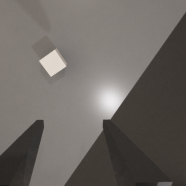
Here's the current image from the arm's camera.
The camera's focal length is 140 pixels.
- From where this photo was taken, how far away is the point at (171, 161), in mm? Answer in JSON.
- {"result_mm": 1633}
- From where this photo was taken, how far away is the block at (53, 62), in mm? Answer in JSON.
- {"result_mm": 236}
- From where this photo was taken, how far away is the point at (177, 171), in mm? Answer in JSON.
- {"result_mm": 1707}
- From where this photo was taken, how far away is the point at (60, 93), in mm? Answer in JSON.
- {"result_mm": 293}
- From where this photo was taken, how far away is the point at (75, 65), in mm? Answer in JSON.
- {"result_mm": 277}
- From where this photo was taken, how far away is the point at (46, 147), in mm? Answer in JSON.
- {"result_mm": 340}
